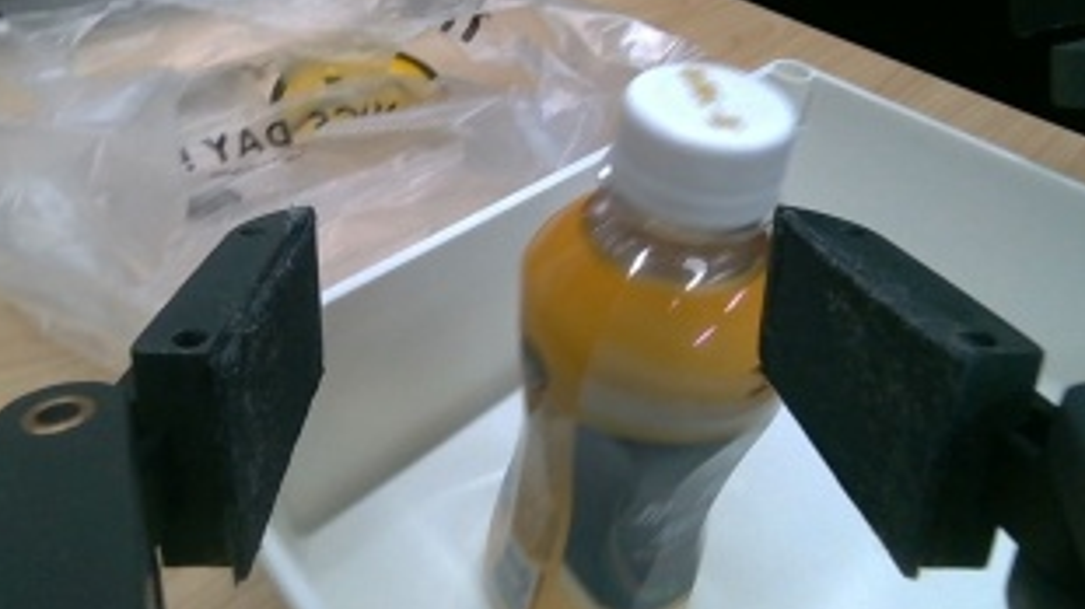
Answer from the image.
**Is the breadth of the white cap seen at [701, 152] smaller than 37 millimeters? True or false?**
true

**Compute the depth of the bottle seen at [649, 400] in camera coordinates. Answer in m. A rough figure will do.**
0.13

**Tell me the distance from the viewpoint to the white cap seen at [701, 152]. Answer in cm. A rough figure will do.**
12

